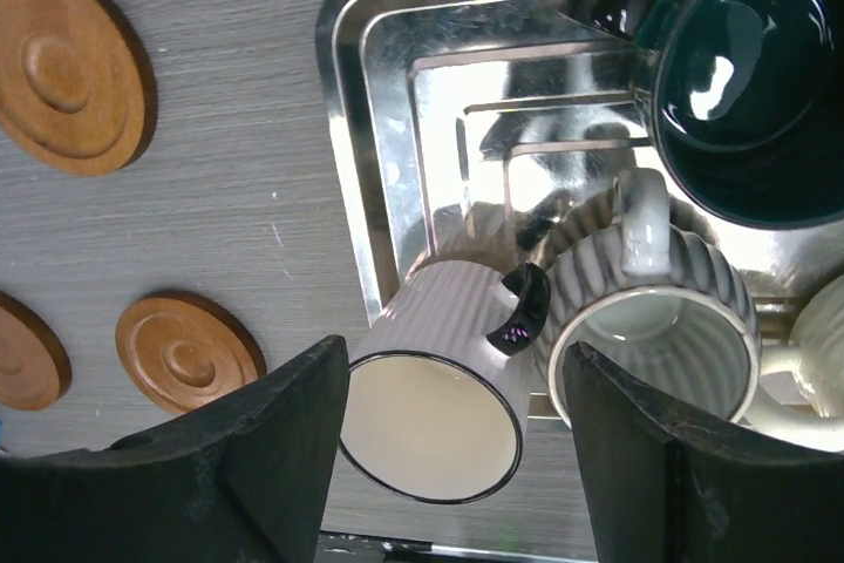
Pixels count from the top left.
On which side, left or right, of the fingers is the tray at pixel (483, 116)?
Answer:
The answer is right.
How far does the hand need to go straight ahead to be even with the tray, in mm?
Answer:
144mm in the pointing direction.
